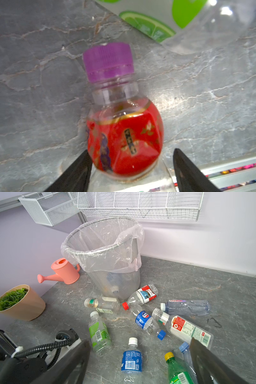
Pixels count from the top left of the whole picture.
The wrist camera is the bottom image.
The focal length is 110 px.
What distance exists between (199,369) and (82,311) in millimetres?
556

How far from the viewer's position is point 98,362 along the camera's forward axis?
0.405m

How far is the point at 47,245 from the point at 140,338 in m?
0.730

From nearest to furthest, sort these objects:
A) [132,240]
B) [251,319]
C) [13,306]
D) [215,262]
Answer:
1. [132,240]
2. [251,319]
3. [13,306]
4. [215,262]

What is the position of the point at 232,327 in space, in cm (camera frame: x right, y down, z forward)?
(38.4, 13.4, 35.9)

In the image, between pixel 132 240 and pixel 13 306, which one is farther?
pixel 13 306

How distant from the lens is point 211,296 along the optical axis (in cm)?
44.5

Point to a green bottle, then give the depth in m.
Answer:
(177,371), 0.292 m

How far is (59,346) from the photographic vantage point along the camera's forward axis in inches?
11.42

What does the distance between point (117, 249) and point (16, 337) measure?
61.0 centimetres

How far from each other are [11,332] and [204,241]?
101.6 centimetres

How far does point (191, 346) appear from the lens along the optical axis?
8.7 cm

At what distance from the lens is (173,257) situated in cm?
63.5

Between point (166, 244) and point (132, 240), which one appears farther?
point (166, 244)

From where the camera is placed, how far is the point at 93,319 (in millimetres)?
460

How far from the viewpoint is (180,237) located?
54.6 cm

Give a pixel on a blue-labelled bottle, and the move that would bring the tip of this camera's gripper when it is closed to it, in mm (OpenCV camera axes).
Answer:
(131, 359), offset (4, 151, 232)

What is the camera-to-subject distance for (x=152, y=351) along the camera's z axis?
0.383 m

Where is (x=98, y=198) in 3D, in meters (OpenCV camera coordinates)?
(-0.167, -0.493, 0.645)
